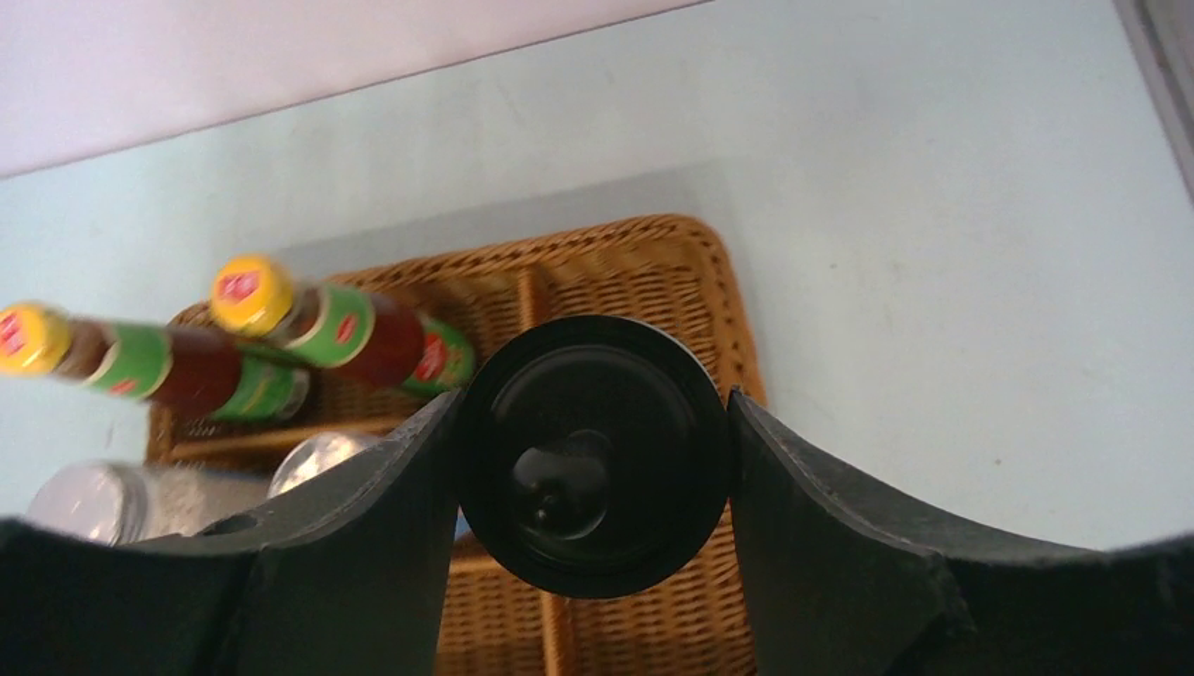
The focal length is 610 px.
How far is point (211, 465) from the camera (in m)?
0.408
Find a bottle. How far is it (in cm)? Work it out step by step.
Pixel: (176, 366)
Edges: (148, 400), (158, 326)
Size in the image = sqrt((158 - 148)^2 + (400 - 326)^2) = 75 px
Actual size ≈ 4.0 cm
Depth = focal length * actual size / size in the image = 610 * 4.0 / 75 = 32.5 cm
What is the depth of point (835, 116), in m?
0.422
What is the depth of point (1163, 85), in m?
0.386
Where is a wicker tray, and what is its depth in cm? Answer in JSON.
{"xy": [639, 268], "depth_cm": 40.8}
